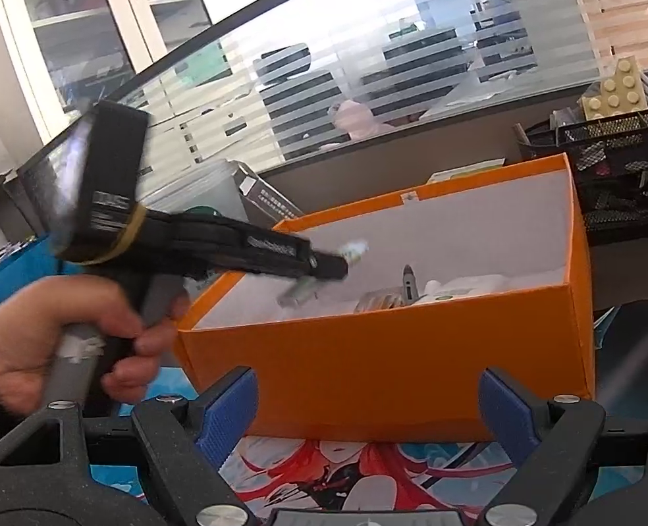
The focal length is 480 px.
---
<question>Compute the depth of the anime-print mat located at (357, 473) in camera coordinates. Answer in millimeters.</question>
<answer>Roughly 294 millimetres.</answer>
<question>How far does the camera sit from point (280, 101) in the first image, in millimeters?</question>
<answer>I'd estimate 622 millimetres.</answer>
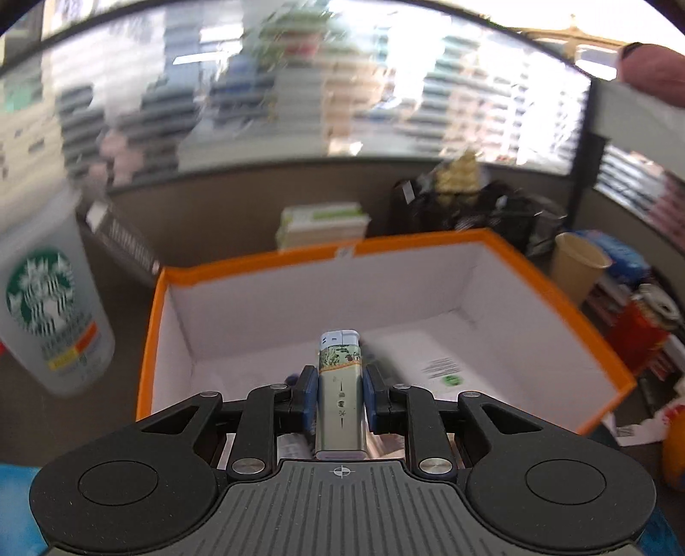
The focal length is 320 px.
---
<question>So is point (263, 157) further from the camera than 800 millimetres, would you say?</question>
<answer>no</answer>
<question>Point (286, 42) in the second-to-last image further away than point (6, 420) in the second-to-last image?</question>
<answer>yes</answer>
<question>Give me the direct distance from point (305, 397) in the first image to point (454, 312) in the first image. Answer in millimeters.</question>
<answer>About 124 millimetres apart.</answer>
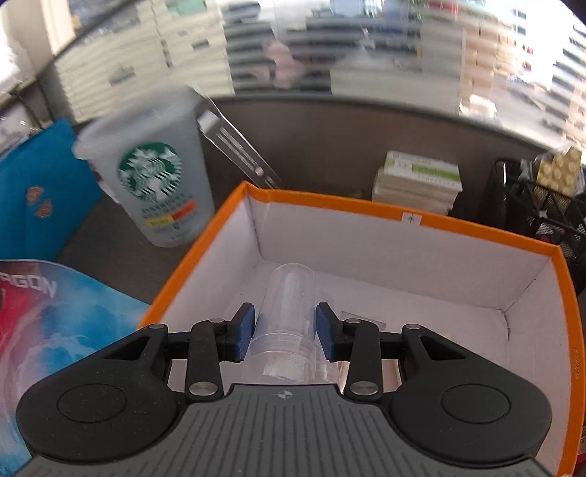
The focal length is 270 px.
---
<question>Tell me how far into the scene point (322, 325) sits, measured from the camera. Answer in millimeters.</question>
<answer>That's 110 millimetres.</answer>
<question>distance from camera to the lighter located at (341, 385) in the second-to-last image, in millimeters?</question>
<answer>The depth is 117 millimetres.</answer>
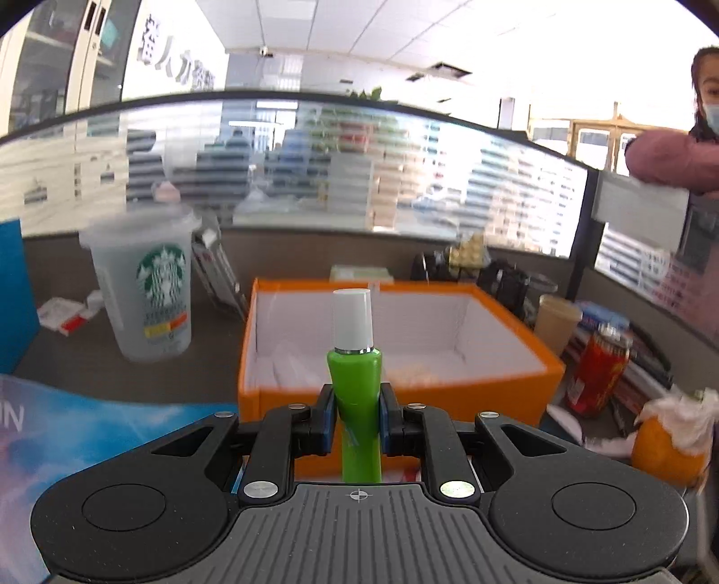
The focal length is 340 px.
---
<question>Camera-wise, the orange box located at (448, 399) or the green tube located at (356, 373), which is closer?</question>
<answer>The green tube, I think.</answer>
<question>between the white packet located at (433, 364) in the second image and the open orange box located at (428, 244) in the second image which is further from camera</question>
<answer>I'd go with the open orange box.</answer>
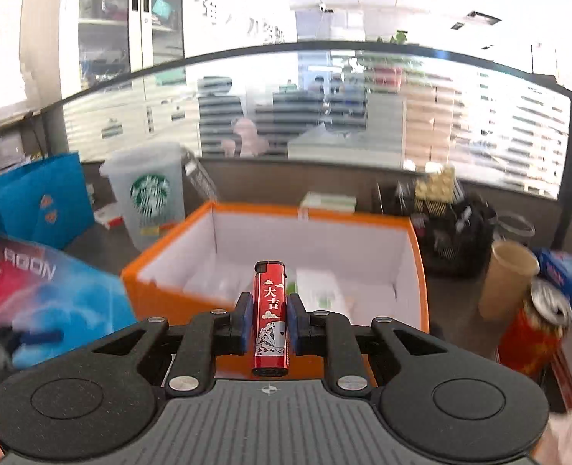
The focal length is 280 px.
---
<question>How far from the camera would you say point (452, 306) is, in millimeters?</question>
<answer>It's roughly 345 millimetres from the lens.</answer>
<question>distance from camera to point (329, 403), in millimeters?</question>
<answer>That's 51 millimetres.</answer>
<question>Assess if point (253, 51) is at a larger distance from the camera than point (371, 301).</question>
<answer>yes</answer>
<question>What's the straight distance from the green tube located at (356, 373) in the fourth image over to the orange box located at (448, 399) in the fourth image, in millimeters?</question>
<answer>Close to 150 millimetres.</answer>
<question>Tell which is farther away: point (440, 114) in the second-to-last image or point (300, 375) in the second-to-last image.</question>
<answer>My answer is point (440, 114) in the second-to-last image.</answer>
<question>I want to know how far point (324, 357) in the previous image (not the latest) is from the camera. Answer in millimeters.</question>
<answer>428 millimetres or so.</answer>
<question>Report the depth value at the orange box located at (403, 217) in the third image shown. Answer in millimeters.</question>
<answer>The camera is 188 millimetres from the orange box located at (403, 217) in the third image shown.</answer>
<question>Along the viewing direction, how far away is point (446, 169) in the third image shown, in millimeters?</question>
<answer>Looks like 273 millimetres.</answer>
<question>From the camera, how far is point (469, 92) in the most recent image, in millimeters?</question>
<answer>I'd say 362 millimetres.</answer>
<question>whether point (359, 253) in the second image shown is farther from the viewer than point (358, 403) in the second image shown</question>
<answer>yes</answer>
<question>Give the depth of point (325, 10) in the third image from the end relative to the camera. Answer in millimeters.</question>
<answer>Maybe 217 millimetres.</answer>
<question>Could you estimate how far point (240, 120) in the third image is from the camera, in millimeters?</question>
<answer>Depth: 362 millimetres.</answer>
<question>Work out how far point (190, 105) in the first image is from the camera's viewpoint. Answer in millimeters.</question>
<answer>Estimated at 688 millimetres.</answer>
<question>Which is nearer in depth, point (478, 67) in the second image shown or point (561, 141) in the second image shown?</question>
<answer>The closer one is point (478, 67) in the second image shown.</answer>
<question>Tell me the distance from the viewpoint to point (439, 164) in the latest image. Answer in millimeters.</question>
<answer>436 millimetres from the camera.</answer>
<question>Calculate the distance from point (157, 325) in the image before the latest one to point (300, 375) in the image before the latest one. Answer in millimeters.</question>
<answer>approx 186 millimetres</answer>
